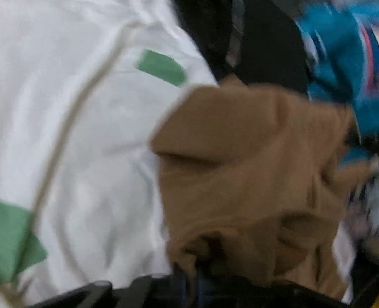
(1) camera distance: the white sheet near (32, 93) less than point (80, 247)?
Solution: No
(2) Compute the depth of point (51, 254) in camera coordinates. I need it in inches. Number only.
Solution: 4.9
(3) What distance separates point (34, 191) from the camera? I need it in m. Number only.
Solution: 0.134
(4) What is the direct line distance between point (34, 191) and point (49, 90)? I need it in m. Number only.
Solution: 0.079
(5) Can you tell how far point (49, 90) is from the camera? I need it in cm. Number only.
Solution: 17.2
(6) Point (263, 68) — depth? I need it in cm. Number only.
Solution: 33.7
